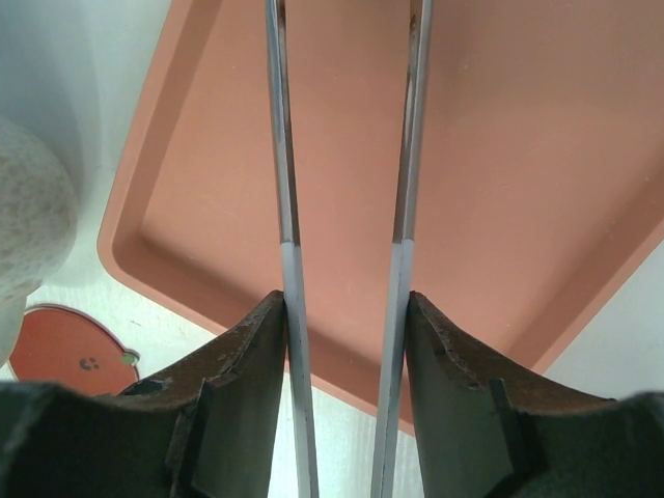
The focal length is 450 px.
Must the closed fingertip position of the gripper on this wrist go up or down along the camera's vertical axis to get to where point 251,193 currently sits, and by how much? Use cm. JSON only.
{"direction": "up", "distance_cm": 4.5}

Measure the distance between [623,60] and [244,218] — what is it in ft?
0.621

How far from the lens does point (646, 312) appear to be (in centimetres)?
24.8

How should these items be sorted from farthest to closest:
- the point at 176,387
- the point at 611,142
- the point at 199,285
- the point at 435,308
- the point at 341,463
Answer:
the point at 341,463, the point at 199,285, the point at 611,142, the point at 435,308, the point at 176,387

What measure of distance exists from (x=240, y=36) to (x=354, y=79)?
0.174 feet

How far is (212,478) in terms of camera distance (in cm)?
6.5

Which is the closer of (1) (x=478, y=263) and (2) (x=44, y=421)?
(2) (x=44, y=421)

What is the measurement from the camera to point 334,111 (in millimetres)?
207

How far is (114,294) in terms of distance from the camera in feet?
0.885

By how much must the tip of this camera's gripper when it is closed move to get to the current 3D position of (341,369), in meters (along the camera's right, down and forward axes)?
(0.000, 0.049, 0.094)

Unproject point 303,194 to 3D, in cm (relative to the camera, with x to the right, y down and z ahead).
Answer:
(-1.4, -2.7, 22.3)

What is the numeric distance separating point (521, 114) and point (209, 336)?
0.212 meters

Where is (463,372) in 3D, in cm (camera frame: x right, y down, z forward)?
(2.4, 2.3, 8.1)

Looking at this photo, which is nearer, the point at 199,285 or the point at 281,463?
the point at 199,285

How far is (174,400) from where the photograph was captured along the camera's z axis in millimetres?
64

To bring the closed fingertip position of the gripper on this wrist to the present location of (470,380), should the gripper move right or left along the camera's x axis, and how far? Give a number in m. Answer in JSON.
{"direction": "right", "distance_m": 0.019}

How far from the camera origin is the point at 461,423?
2.82 inches

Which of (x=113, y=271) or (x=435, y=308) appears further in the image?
(x=113, y=271)

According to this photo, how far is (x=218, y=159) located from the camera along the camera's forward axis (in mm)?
219

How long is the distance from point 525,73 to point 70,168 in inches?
9.17

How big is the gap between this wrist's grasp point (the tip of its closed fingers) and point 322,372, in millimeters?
100

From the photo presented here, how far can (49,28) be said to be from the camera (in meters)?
0.217

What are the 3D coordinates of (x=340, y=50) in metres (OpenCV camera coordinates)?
(0.004, -0.088, 0.197)

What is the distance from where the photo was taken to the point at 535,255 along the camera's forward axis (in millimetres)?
225

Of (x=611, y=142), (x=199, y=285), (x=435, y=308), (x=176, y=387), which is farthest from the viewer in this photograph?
(x=199, y=285)

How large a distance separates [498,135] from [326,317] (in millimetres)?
129

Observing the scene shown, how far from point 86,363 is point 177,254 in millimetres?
116
